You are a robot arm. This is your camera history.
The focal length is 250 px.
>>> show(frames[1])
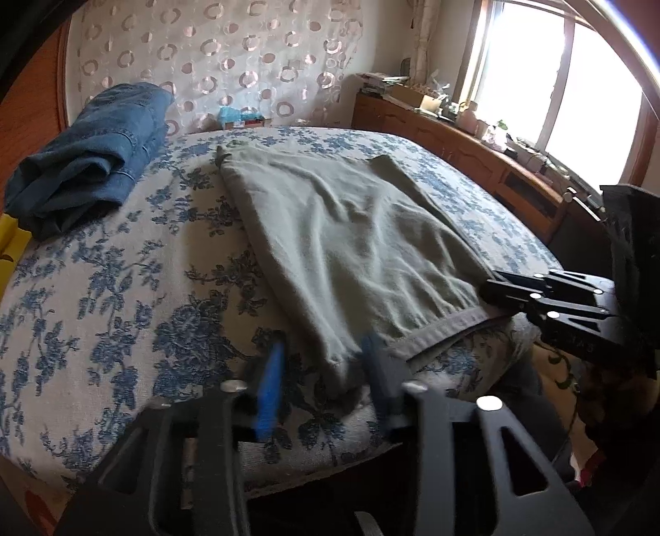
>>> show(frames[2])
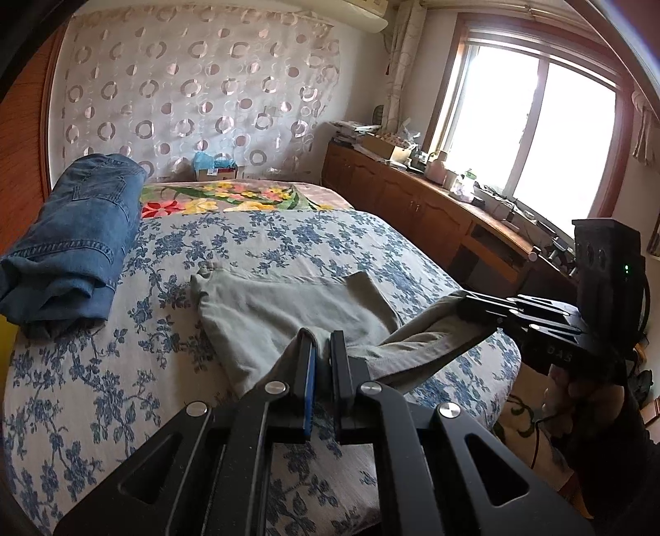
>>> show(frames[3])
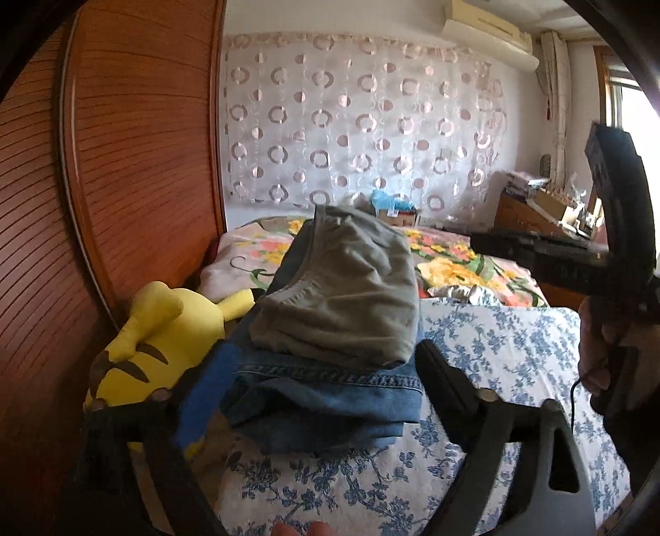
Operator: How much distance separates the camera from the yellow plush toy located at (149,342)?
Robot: 333 millimetres
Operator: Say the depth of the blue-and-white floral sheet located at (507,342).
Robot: 292 millimetres
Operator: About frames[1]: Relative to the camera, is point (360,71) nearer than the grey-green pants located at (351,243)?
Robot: no
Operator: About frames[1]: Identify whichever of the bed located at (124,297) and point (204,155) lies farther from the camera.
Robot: point (204,155)
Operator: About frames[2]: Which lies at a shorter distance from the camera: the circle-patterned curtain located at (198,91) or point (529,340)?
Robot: point (529,340)
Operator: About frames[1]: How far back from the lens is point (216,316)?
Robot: 127 millimetres
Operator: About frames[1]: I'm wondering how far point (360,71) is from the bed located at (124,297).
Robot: 2253 millimetres
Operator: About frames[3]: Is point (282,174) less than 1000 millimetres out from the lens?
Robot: no
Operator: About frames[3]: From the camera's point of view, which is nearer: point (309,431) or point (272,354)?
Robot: point (309,431)
